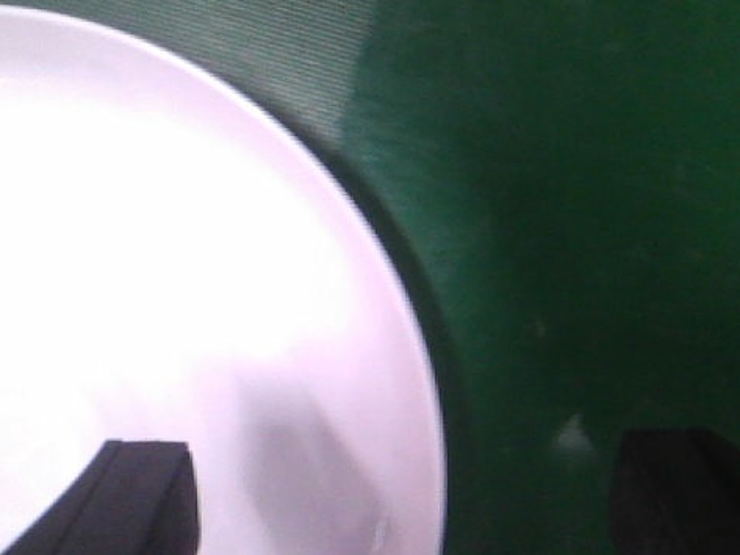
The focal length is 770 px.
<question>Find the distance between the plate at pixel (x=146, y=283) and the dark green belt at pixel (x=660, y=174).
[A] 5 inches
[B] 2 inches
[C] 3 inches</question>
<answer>[A]</answer>
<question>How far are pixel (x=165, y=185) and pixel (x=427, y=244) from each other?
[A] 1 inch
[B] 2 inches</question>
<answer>[B]</answer>
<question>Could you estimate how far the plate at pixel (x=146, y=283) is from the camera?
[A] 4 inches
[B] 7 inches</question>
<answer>[B]</answer>
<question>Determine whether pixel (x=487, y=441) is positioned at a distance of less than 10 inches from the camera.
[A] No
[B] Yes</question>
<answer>[B]</answer>
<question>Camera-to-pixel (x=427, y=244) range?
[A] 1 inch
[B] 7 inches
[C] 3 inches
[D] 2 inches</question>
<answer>[B]</answer>
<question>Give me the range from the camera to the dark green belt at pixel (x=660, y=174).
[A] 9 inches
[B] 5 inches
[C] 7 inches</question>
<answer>[C]</answer>
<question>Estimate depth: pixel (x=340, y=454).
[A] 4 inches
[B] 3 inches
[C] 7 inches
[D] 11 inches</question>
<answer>[C]</answer>
